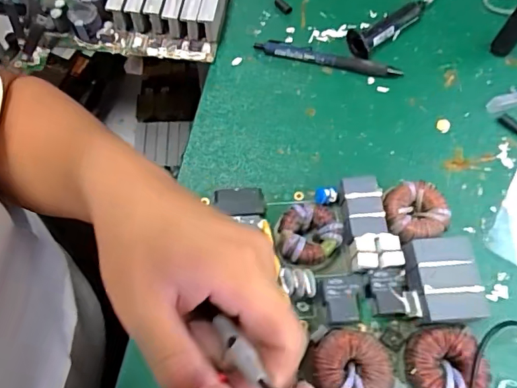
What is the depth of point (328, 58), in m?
0.449
